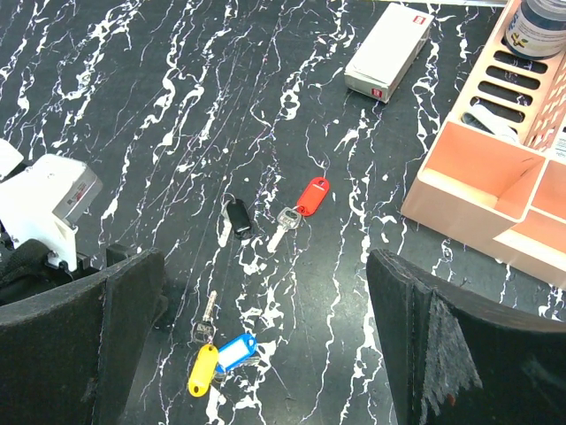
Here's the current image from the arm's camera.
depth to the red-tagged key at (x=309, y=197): 380 millimetres
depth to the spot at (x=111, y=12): 530 millimetres
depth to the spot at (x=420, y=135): 388 millimetres
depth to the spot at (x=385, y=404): 309 millimetres
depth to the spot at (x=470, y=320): 71 millimetres
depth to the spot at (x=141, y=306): 121 millimetres
